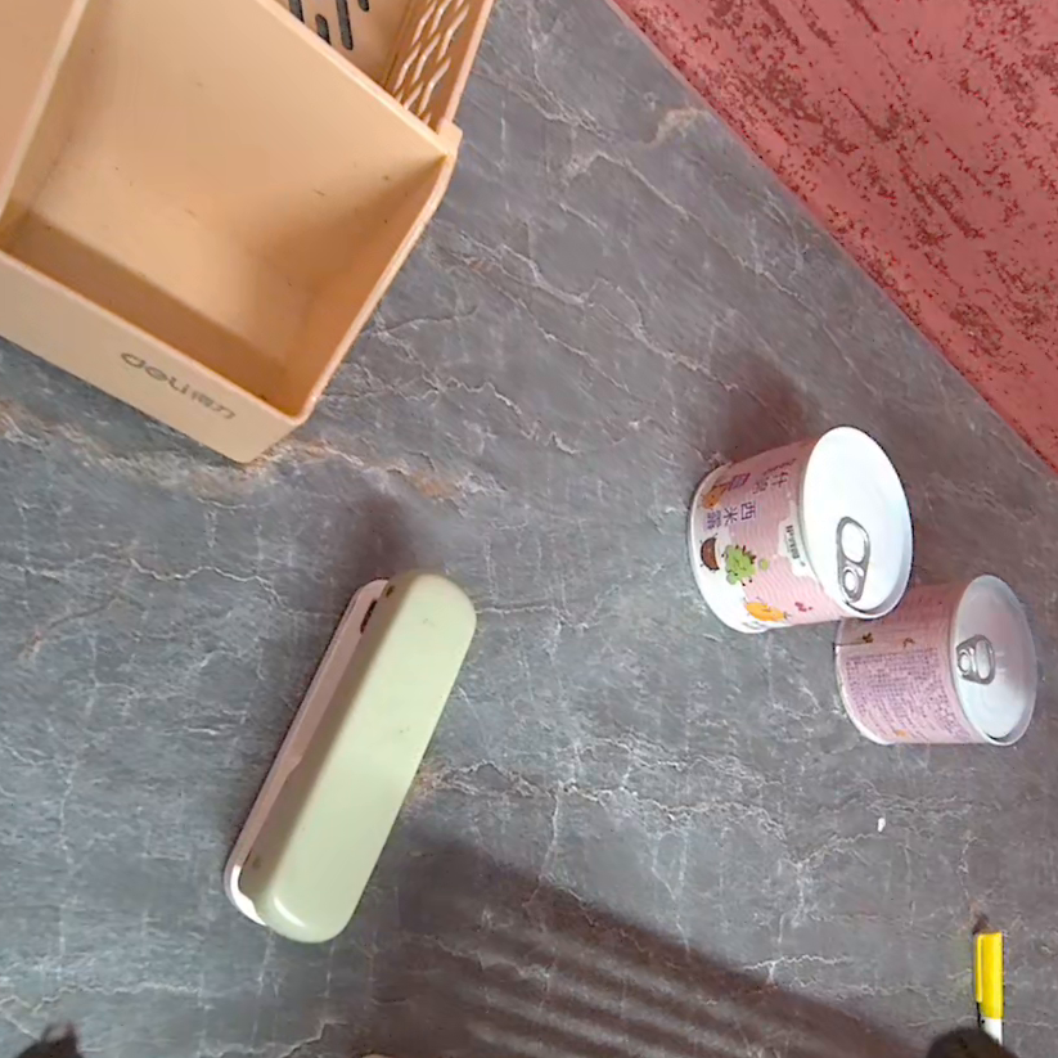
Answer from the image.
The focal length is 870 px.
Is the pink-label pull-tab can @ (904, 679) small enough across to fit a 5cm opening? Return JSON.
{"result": false}

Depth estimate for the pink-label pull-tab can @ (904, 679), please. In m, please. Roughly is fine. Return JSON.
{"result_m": 0.41}

